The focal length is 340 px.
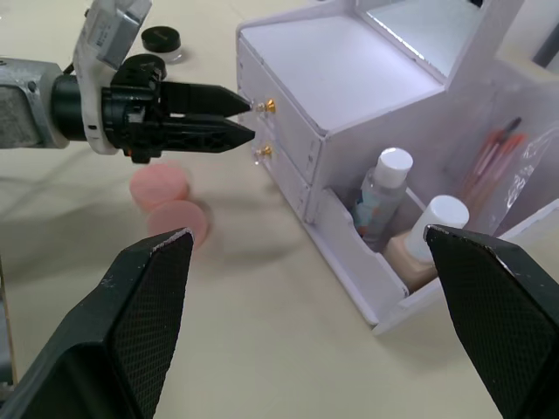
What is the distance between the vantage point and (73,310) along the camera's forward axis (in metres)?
0.060

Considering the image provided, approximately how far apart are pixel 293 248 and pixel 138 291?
0.259 metres

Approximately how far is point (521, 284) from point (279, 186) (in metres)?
0.287

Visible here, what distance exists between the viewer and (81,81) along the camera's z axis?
0.699ft

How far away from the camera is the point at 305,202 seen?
302mm

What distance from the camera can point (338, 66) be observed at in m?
0.287

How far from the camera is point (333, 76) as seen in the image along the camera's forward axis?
10.93 inches

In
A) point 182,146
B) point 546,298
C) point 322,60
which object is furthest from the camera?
point 322,60

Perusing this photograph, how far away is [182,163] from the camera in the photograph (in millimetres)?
369

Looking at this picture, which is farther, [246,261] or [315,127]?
[246,261]

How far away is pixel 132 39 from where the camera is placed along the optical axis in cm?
19.8

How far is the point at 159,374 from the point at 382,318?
224 millimetres

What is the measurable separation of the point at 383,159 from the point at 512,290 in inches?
6.95

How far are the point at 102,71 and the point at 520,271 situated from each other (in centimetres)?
23.2

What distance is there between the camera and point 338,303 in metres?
0.292

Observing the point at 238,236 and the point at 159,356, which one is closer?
the point at 159,356

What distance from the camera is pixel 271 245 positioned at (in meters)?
0.319

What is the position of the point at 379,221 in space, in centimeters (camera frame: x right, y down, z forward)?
(7.7, 1.3, 26.6)

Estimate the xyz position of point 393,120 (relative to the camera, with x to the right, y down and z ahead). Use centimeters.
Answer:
(8.5, -6.3, 25.6)

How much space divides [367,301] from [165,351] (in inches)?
8.80

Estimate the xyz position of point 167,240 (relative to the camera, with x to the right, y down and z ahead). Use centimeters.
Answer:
(-2.8, 0.9, 8.5)

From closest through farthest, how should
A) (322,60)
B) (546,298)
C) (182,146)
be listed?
(546,298)
(182,146)
(322,60)
